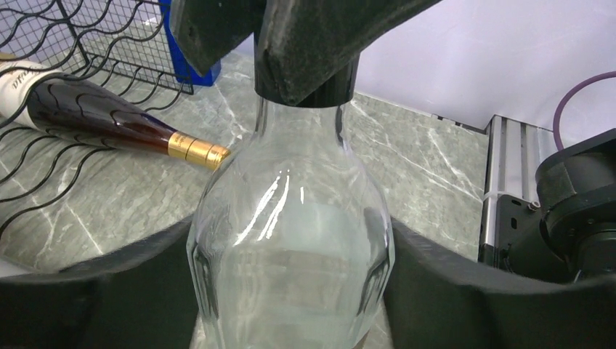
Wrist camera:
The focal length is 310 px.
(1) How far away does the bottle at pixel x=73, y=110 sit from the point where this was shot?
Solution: Maybe 0.343m.
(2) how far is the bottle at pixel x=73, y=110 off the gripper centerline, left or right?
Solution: It's 0.254m to the left.
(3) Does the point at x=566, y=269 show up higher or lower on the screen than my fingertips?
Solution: In the picture, the point at x=566, y=269 appears lower than the fingertips.
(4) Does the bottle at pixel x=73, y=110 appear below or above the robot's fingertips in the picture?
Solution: The bottle at pixel x=73, y=110 appears above the robot's fingertips in the picture.
